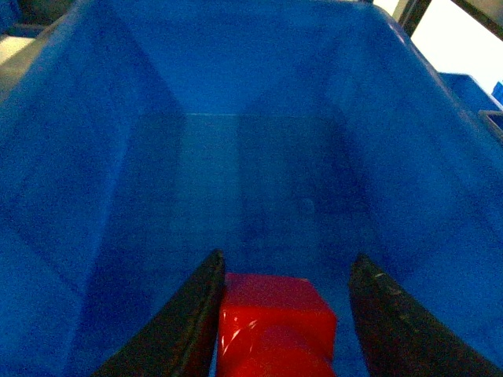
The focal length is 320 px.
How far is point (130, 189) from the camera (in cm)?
37.2
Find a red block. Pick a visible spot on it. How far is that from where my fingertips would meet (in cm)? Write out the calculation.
Where the fingertips would meet: at (283, 267), depth: about 10.1 cm
Red block: at (271, 325), depth: about 7.7 cm
Forward = object depth - fingertip depth = 7.7 - 10.1 = -2.4 cm
Right of the fingertips: about -0.5 cm
Down from the fingertips: about 0.9 cm
Distance = sqrt(forward^2 + right^2 + down^2) = sqrt((-2.4)^2 + (-0.5)^2 + 0.9^2) = 2.6 cm
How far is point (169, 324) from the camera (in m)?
0.069
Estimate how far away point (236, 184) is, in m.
0.394
